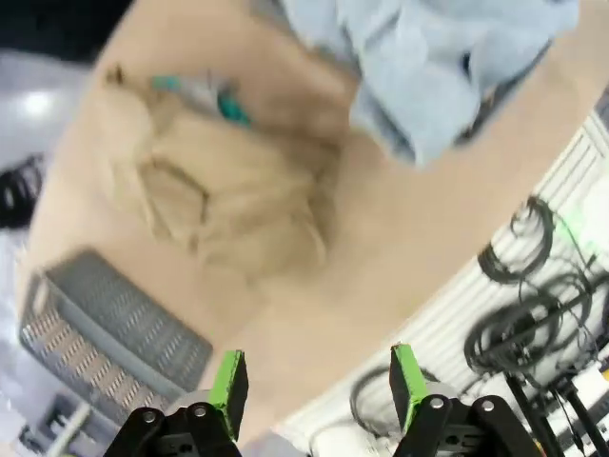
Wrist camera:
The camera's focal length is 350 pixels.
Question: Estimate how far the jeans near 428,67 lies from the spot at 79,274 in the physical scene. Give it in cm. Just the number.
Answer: 50.0

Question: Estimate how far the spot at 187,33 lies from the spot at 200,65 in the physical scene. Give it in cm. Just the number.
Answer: 4.8

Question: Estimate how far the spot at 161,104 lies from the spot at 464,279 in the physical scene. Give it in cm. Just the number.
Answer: 58.1

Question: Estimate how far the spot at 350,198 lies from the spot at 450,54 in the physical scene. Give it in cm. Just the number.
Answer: 24.1

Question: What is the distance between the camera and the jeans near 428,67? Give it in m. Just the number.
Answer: 0.205

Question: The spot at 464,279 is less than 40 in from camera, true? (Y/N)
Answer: Y

